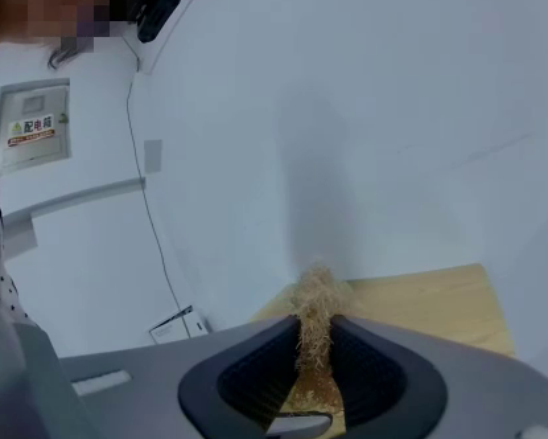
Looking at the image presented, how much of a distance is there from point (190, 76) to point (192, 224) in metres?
0.692

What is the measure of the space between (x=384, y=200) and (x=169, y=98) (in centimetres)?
110.2

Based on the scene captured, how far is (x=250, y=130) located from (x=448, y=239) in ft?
2.129

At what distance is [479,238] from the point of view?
295mm

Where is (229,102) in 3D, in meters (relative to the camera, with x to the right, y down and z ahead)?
(-0.171, -0.409, 0.654)

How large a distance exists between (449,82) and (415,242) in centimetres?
37.1

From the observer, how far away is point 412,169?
36.3 centimetres

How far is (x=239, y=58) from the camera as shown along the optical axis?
57.4 centimetres

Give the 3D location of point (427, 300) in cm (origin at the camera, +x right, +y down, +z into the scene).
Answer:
(30.9, 17.3, 31.8)

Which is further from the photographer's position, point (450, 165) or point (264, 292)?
point (264, 292)

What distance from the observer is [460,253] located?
0.333 m

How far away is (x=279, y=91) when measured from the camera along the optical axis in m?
0.518

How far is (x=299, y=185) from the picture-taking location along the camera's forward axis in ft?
1.870

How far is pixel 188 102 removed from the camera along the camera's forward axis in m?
0.809

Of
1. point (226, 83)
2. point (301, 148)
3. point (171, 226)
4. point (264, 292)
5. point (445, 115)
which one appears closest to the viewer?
point (445, 115)

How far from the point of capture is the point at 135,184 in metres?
1.121

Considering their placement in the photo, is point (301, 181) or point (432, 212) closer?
point (432, 212)

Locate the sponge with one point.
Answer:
[317,315]
